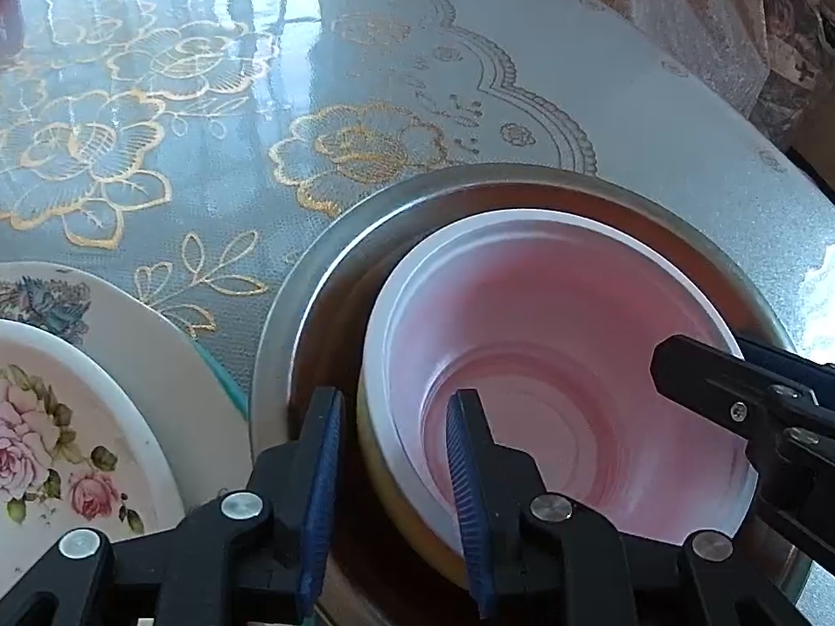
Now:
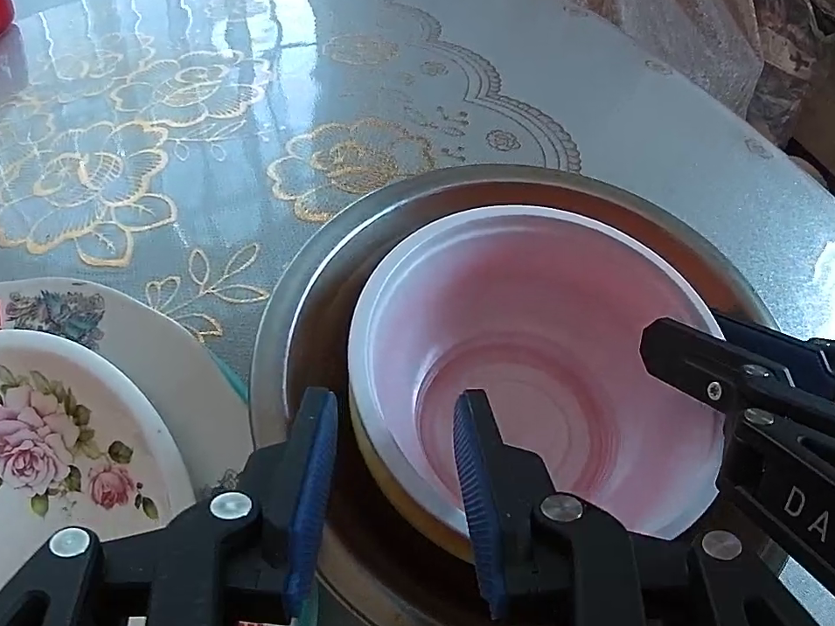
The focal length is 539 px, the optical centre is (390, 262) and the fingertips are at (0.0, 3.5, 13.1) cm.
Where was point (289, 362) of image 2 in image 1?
[296, 364]
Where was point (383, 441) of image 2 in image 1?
[393, 450]
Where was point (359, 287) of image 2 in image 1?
[375, 288]
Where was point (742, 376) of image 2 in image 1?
[773, 397]
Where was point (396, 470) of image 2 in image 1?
[403, 483]
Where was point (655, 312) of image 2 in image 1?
[670, 328]
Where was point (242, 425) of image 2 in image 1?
[238, 436]
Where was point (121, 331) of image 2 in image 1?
[106, 325]
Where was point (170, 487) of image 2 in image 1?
[156, 498]
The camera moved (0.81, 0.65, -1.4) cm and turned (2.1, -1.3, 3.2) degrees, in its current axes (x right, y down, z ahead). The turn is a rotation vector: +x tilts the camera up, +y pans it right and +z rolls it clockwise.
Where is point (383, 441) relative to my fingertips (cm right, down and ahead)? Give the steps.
In image 1: (393, 450)
Lens distortion: too large to triangulate
Estimated depth: about 11.7 cm
Right of the camera = (x - centre x) * depth / focal length = (383 - 390) * 11.7 / 539 = -0.2 cm
Down from the camera = (y - centre y) * depth / focal length = (441 - 262) * 11.7 / 539 = 3.9 cm
Offset = (right, down, depth) - fingertips = (-0.2, 3.9, 11.7) - (0.0, 3.5, 13.1) = (-0.2, 0.4, -1.4) cm
Between the fingers? yes
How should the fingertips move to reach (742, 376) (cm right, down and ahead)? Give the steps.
In image 1: (773, 397)
Lens distortion: too large to triangulate
Estimated depth: about 11.3 cm
Right of the camera: about 8.9 cm
Down from the camera: about 2.9 cm
Offset = (right, down, depth) - fingertips = (8.9, 2.9, 11.3) - (0.0, 3.5, 13.1) = (8.9, -0.6, -1.8) cm
Between the fingers? no
